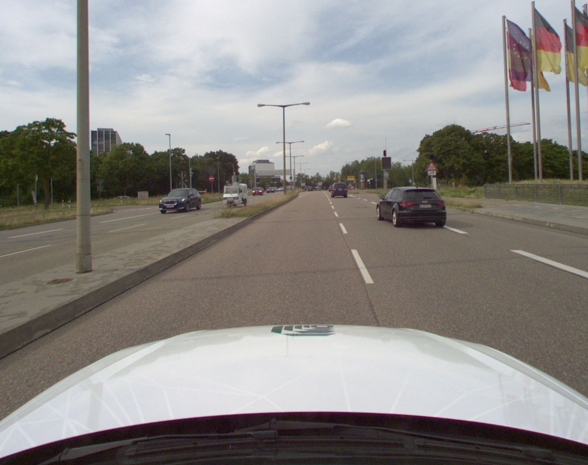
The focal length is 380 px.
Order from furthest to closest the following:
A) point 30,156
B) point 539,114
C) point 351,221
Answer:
point 30,156 > point 539,114 > point 351,221

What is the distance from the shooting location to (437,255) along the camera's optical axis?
812cm

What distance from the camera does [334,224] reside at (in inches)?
572

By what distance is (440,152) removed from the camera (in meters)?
65.7

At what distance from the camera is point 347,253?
8.45 metres

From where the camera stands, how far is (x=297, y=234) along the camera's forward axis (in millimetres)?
11552

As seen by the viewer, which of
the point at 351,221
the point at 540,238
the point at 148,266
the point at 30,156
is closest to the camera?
the point at 148,266

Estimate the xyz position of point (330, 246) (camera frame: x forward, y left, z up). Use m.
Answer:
(9.38, -0.91, -0.31)

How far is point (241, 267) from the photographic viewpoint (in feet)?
23.5

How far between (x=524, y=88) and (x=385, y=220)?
39993 millimetres

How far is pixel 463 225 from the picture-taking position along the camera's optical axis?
1362 cm

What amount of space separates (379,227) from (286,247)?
16.5 ft

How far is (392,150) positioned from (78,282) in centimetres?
5013

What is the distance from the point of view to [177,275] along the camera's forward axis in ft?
21.9

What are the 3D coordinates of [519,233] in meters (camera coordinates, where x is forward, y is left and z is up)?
(11.31, -6.72, -0.02)

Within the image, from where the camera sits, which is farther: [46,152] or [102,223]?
[46,152]

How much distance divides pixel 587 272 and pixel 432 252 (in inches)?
109

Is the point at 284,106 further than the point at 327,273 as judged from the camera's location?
Yes

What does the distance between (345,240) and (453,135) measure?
6515 centimetres

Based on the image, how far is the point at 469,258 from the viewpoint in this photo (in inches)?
309

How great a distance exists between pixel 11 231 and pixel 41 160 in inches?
1069

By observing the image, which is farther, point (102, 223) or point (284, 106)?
point (284, 106)

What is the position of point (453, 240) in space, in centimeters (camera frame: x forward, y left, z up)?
(1010, -421, -19)
